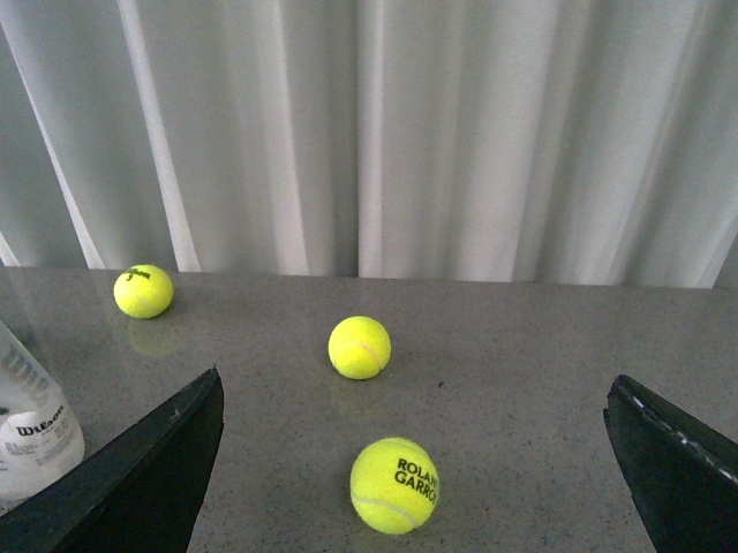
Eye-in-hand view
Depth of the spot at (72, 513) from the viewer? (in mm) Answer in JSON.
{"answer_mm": 60}
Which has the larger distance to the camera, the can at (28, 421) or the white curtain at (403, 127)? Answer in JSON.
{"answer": "white curtain"}
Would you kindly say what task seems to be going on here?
The gripper seems to be about to pick up a tennis ball.
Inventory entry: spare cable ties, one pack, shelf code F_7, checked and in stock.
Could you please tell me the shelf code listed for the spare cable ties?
F_7
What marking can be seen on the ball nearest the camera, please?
Black printed lettering
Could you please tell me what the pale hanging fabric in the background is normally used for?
It is normally used to screen off an area or block out light.
